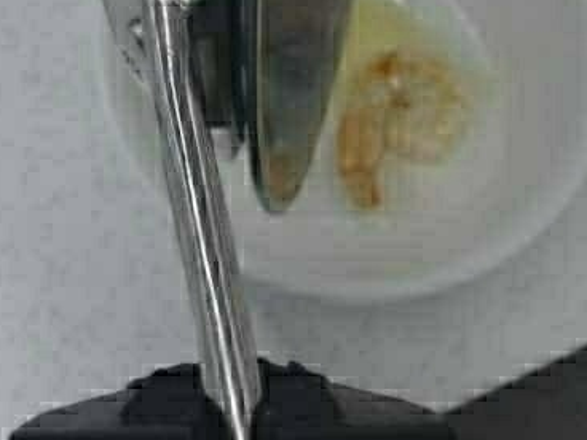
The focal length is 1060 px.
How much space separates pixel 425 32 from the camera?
373 mm

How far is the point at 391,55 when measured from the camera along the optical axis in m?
0.370

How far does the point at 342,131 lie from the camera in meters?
0.361

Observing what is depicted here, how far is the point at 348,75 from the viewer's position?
1.201 ft

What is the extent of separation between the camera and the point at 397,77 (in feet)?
1.202

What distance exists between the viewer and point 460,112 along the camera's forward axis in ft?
1.205

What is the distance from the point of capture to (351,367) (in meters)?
0.345

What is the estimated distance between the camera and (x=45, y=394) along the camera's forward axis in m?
0.335
